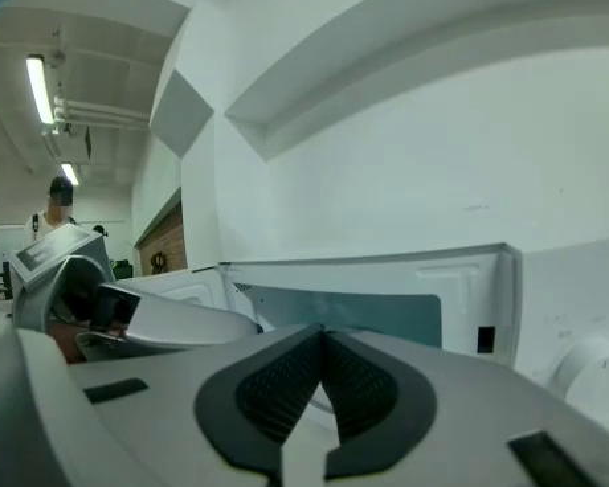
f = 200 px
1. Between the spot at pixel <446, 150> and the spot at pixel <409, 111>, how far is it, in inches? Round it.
That's roughly 5 inches.
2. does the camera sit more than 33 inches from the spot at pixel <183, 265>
Yes
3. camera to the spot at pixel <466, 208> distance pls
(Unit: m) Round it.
Its depth is about 0.30 metres.
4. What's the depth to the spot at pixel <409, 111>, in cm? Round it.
34 centimetres or so.
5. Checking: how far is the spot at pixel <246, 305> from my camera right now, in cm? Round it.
It's about 31 centimetres away.
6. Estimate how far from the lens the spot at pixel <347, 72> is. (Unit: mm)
Roughly 415 millimetres.
